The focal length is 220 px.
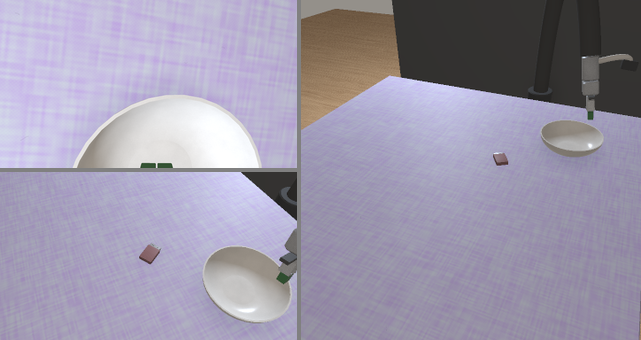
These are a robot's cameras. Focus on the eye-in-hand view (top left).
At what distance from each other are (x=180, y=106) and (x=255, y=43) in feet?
0.38

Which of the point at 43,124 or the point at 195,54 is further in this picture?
the point at 195,54

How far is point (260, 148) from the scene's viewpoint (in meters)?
0.26

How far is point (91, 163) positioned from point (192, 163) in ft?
0.34

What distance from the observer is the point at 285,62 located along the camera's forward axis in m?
0.25

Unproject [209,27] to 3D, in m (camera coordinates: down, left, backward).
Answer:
(-0.059, -0.064, -0.233)

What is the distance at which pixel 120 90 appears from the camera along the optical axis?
0.22 m

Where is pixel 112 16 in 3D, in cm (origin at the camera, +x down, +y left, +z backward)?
(-6.4, 3.4, -21.3)

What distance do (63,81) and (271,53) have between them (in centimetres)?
22.2

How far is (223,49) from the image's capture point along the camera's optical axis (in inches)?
9.36

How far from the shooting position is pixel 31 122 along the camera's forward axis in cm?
20.6

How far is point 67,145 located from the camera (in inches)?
8.43

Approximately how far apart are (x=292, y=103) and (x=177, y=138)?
0.472ft

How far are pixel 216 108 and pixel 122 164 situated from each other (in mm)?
105

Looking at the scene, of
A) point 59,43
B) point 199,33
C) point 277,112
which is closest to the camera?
point 59,43

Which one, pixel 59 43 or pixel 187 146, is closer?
pixel 59 43

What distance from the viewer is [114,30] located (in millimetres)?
214

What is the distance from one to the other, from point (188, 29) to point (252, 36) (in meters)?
0.07

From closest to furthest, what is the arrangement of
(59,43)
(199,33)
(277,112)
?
(59,43)
(199,33)
(277,112)

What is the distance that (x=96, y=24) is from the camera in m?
0.21

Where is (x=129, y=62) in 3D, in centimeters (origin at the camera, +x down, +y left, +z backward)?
(-2.1, 1.8, -21.9)

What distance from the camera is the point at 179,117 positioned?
221 mm
